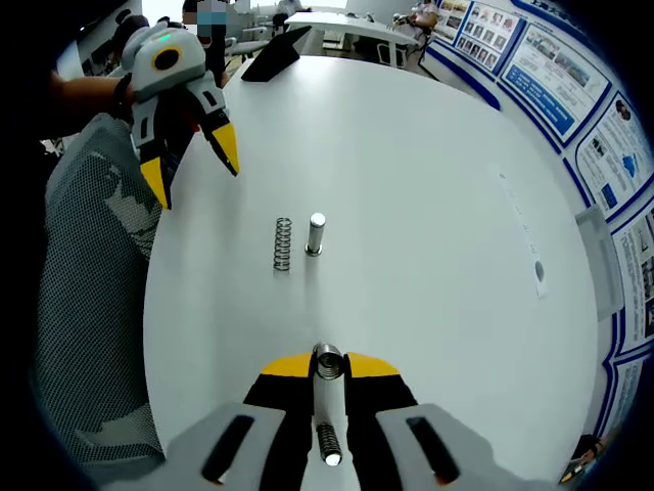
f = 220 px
(1) Length of the straight line joining the surface at (x=322, y=146) and the small coiled steel spring at (x=328, y=360)? Measure in centimetres. No need to be exact. Format: JSON
Solution: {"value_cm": 26}
(2) What is the true 3D distance from the surface at (x=332, y=435) to the surface at (x=249, y=116)? Measure in centimetres. No need to be exact. Format: JSON
Solution: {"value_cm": 43}
(3) How far is the surface at (x=249, y=116) from me, looking through this camera? Measure in centimetres. No need to be exact. Format: JSON
Solution: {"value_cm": 29}
(4) The small coiled steel spring at (x=328, y=360) is how far from the camera? Measure in centimetres. No need to be exact. Format: JSON
Solution: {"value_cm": 11}
